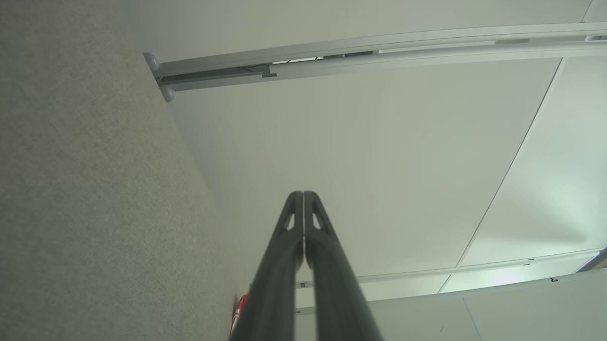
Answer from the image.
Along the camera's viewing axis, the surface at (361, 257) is 1.05 m out.
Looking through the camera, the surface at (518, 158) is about 0.77 m away.
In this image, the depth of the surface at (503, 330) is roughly 1.05 m.
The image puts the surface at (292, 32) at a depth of 0.53 m.
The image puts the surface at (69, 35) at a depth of 0.18 m.
